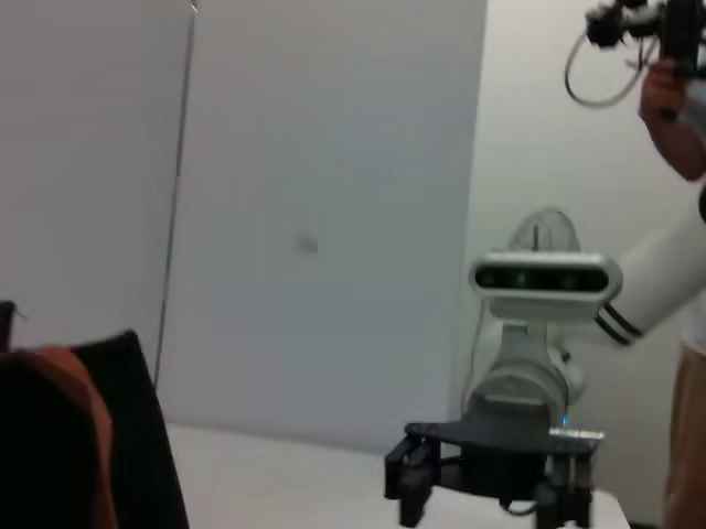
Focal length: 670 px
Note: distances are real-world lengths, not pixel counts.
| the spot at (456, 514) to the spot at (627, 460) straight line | 59.8 in |
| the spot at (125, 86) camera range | 29.7 in |
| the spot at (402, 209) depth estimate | 32.9 in |
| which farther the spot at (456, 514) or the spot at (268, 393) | the spot at (268, 393) |
